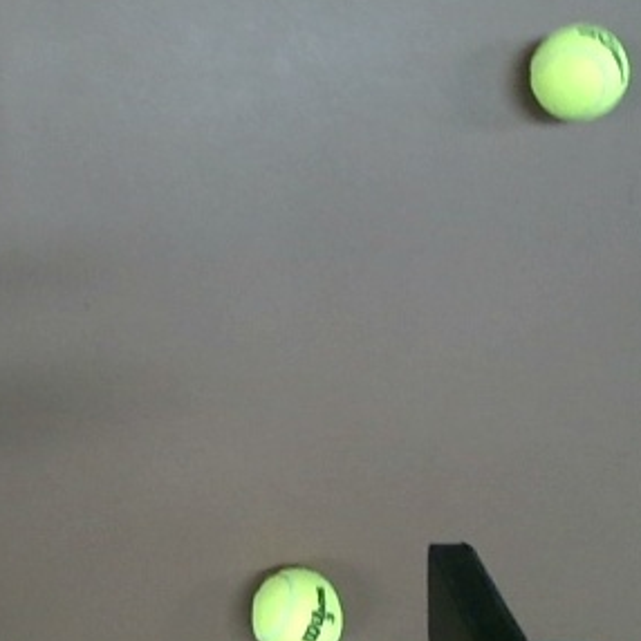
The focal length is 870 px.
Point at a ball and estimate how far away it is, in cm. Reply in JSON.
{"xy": [299, 626], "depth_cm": 63.0}
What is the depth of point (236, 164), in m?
0.636
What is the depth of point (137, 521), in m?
0.663
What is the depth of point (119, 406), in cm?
64.9
